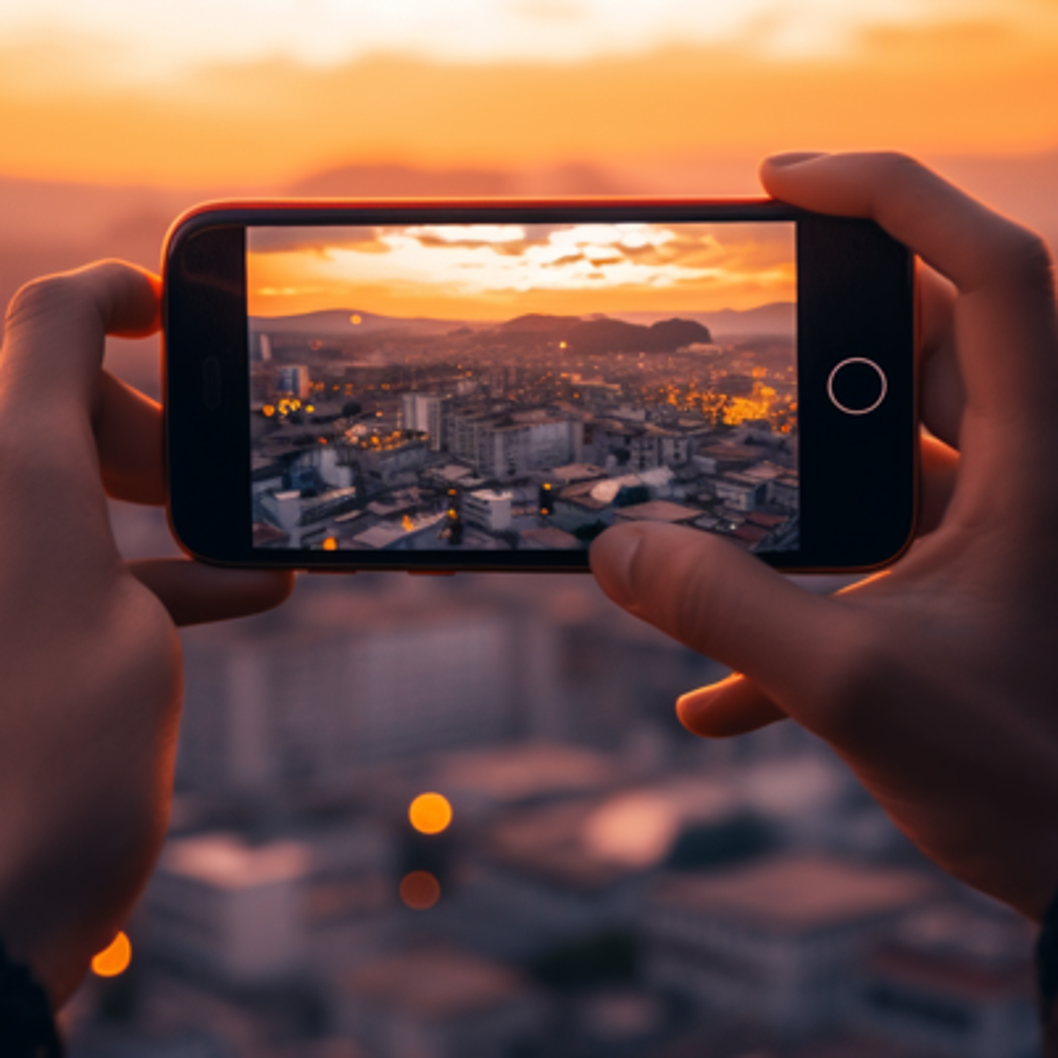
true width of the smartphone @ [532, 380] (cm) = 6.9
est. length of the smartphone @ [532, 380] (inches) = 5.5
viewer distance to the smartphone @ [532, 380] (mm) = 292
